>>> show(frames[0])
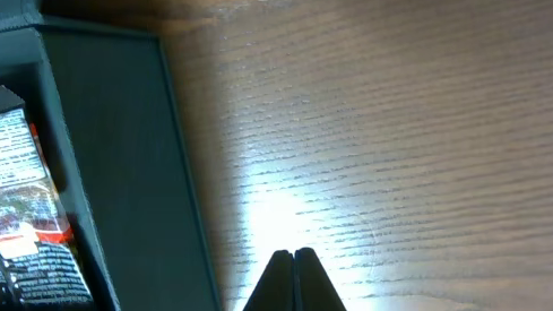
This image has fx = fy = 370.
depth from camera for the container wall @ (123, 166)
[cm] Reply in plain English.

15.3 cm or so.

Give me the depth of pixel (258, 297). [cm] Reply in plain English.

Estimated at 6.9 cm.

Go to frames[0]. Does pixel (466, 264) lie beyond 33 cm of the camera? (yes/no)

no

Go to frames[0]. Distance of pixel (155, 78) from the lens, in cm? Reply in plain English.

It's roughly 18.3 cm from the lens.

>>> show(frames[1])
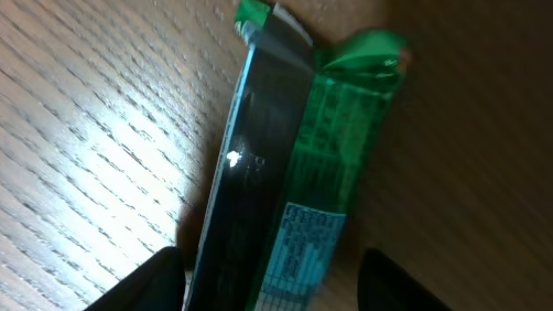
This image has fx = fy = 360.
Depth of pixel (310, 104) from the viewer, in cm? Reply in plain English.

Around 7.2 cm.

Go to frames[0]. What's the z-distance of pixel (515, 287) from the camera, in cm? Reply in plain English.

19.6 cm, roughly.

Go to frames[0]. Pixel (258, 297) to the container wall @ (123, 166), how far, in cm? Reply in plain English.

The distance is about 10.6 cm.

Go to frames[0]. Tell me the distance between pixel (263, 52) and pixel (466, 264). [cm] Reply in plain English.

About 15.6 cm apart.

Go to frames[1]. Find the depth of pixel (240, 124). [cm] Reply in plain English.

Roughly 7.4 cm.

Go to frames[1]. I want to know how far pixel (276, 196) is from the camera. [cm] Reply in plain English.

Looks like 7.6 cm.

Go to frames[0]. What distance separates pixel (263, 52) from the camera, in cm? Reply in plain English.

18.5 cm, roughly.

